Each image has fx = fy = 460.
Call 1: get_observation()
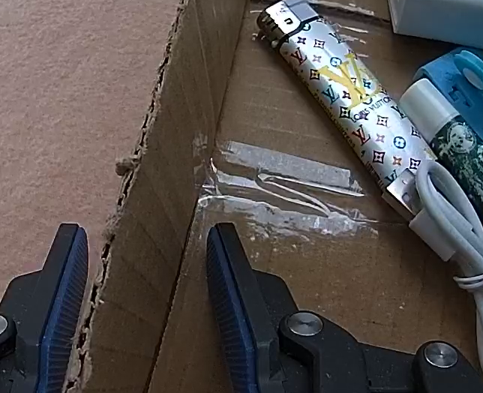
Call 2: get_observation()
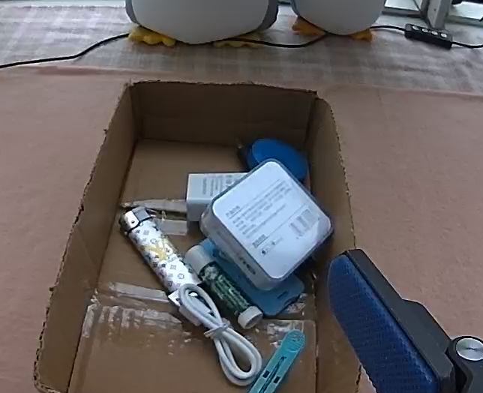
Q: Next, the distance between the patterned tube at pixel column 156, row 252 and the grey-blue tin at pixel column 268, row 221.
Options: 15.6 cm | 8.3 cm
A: 8.3 cm
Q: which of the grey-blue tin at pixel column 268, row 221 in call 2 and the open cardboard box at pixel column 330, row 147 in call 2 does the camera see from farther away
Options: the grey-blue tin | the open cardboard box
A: the open cardboard box
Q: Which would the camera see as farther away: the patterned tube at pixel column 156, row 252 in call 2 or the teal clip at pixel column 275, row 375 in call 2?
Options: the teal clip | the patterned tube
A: the patterned tube
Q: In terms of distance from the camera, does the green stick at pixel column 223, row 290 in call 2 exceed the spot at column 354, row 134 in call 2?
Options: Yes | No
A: No
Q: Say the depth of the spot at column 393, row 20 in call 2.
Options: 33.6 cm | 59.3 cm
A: 59.3 cm
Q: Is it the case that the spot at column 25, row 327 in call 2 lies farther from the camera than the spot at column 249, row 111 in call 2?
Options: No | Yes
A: No
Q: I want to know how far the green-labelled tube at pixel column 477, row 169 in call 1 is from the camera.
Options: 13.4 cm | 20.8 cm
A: 13.4 cm
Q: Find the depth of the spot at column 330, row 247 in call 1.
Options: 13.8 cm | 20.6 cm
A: 13.8 cm
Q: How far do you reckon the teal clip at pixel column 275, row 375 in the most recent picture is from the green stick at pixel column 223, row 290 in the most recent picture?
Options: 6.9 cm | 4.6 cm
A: 6.9 cm
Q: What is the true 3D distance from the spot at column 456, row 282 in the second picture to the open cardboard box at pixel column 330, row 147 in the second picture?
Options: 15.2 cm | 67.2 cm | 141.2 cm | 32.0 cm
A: 15.2 cm
